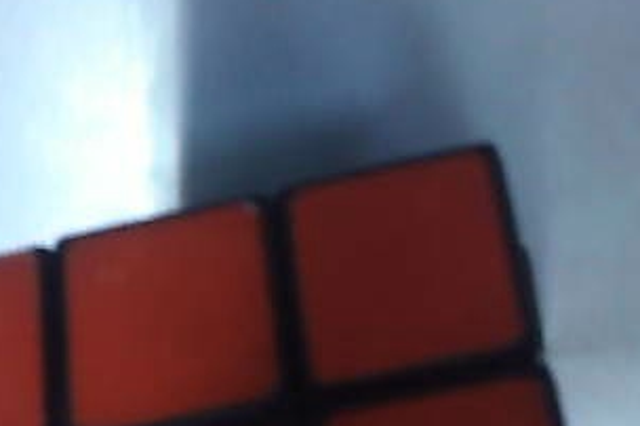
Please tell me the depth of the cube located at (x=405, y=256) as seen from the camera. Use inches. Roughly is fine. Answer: 3
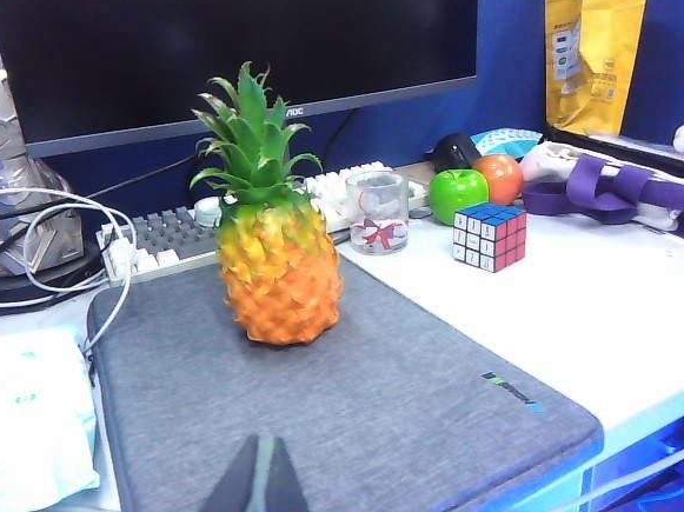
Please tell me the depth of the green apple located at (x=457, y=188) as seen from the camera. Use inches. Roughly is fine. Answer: 28
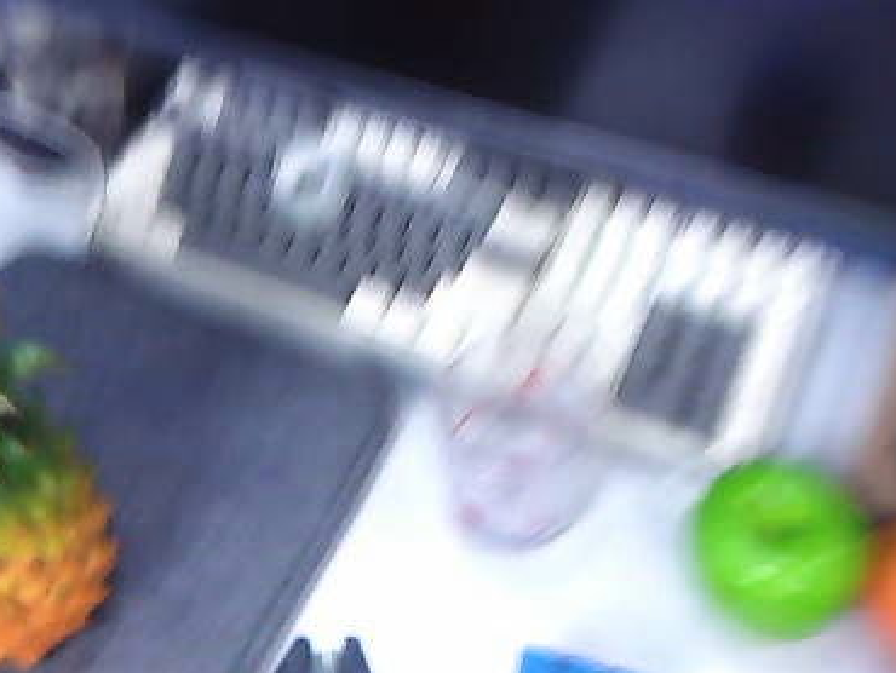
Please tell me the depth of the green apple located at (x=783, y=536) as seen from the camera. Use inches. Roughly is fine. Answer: 20
